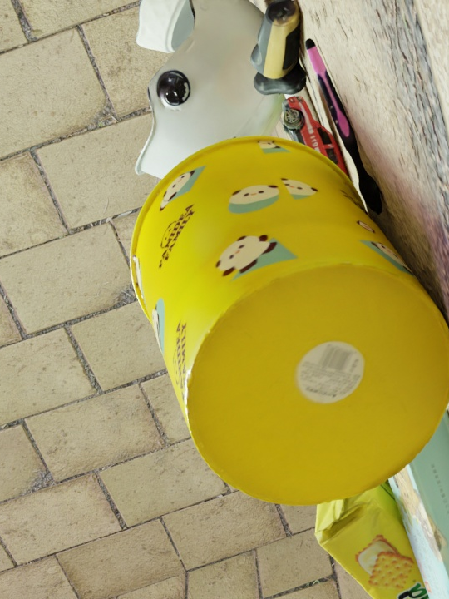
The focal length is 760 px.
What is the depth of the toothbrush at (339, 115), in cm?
63.2
